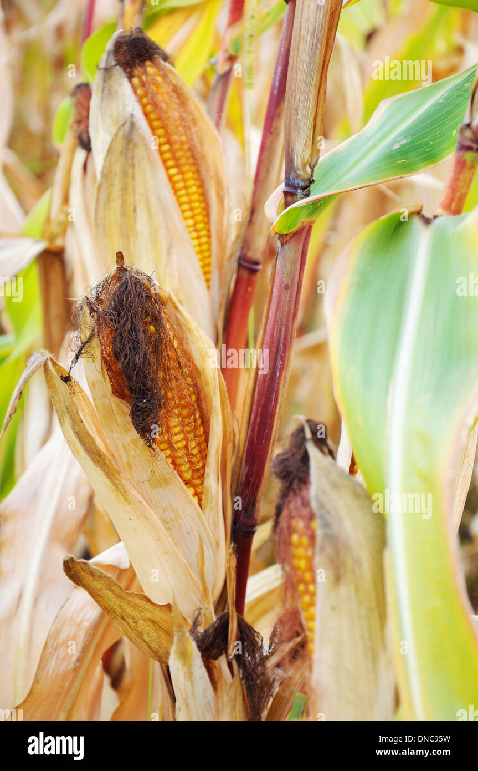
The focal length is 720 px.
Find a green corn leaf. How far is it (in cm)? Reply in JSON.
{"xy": [389, 146], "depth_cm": 36.4}
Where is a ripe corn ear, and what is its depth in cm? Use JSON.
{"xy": [151, 370], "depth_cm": 35.0}
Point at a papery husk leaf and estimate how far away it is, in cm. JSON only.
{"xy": [155, 192], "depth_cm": 41.0}
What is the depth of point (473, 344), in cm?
32.0
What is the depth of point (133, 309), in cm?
34.7
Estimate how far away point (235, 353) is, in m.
0.458
